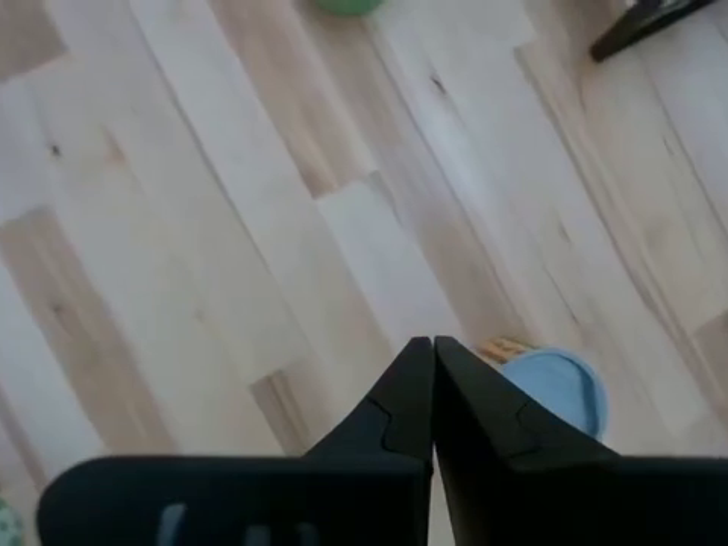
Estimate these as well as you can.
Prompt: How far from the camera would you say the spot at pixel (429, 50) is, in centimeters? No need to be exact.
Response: 31 cm

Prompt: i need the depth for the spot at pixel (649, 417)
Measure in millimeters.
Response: 305 mm

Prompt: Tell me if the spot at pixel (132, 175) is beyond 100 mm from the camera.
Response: Yes

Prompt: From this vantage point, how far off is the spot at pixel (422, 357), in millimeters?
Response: 90 mm

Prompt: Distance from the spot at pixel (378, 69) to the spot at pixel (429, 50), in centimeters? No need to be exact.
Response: 3 cm

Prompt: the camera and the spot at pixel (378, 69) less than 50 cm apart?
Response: Yes

